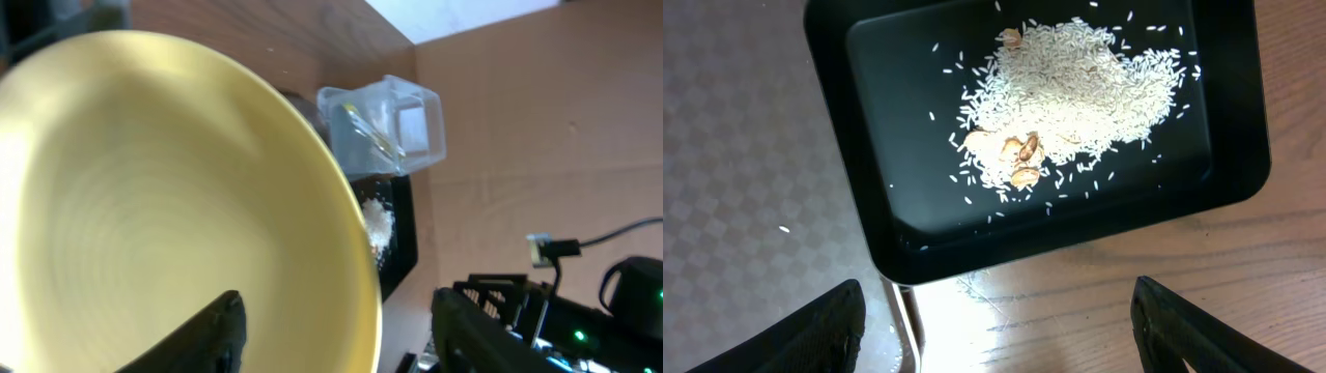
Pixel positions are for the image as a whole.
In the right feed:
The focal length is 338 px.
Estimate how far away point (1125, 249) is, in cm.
26.9
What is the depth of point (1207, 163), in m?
0.264
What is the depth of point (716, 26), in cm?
22.0
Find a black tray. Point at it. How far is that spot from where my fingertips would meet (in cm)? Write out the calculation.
Where the fingertips would meet: pixel (990, 308), depth ≈ 9.5 cm
Black tray: pixel (901, 123), depth ≈ 23.8 cm
Forward = object depth - fingertip depth = 23.8 - 9.5 = 14.3 cm
Right of the fingertips ≈ -6.3 cm
Down from the fingertips ≈ -7.8 cm
Distance = sqrt(forward^2 + right^2 + down^2) = sqrt(14.3^2 + (-6.3)^2 + (-7.8)^2) = 17.5 cm
